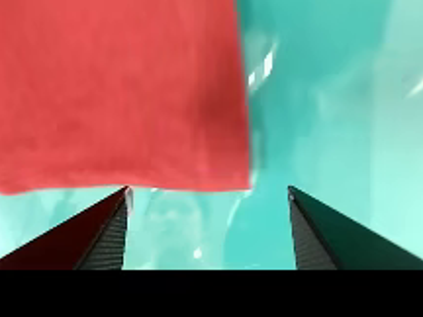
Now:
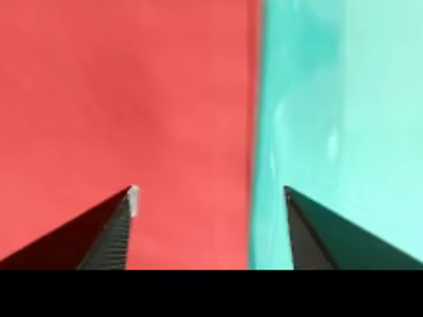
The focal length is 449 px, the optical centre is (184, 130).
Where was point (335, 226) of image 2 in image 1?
on the gripper
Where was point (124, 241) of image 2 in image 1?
on the gripper
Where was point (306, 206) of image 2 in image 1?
on the gripper
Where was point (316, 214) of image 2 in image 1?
on the gripper
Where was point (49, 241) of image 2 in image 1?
on the gripper
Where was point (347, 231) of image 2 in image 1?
on the gripper
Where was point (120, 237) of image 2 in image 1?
on the gripper
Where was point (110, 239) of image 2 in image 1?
on the gripper
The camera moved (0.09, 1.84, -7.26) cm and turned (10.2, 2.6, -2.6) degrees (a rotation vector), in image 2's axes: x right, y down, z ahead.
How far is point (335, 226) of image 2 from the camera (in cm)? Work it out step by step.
In image 1: it moves with the camera, so can't triangulate
Estimated depth ≈ 12.7 cm
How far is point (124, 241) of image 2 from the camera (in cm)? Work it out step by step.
In image 1: it moves with the camera, so can't triangulate
Estimated depth ≈ 15.3 cm
